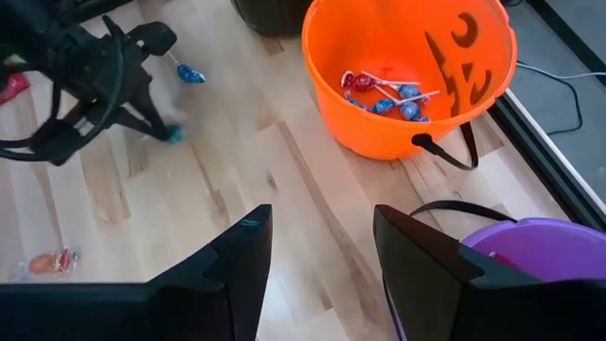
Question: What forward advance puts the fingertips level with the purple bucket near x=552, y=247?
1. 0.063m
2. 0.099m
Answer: 2. 0.099m

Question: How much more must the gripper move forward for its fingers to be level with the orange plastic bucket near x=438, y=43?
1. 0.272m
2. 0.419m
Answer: 1. 0.272m

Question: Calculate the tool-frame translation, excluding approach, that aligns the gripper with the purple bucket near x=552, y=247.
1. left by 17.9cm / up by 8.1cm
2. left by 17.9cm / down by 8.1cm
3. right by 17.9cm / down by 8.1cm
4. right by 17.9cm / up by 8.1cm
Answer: 3. right by 17.9cm / down by 8.1cm

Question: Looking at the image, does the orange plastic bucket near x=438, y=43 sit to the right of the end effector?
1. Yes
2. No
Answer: 1. Yes

